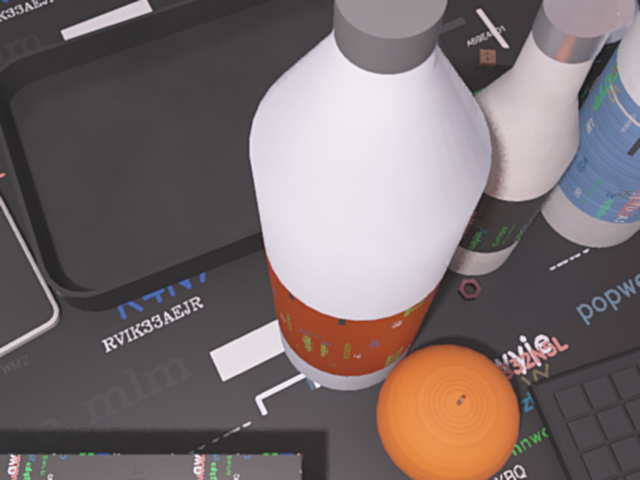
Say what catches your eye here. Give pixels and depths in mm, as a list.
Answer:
- bottle (365, 187): 233 mm

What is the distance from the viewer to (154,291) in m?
0.49

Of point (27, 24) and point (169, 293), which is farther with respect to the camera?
point (27, 24)

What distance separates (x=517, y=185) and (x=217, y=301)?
8.45 inches

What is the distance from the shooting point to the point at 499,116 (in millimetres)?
352

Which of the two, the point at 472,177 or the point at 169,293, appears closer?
the point at 472,177

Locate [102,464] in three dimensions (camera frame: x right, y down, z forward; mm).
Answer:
(-111, 115, 375)

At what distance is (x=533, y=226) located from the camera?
51.0 centimetres

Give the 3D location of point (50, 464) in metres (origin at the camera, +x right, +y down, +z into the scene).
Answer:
(-0.138, 0.115, 0.375)

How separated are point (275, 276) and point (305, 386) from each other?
0.496 ft

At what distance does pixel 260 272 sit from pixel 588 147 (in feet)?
0.73

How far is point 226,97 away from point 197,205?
9.0 cm

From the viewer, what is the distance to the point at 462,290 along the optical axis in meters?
0.48

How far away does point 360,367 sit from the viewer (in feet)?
1.34

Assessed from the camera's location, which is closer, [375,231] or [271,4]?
[375,231]

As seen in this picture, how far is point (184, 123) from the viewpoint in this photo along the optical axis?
0.54m

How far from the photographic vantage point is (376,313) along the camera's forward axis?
12.39 inches

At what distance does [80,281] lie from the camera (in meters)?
0.49
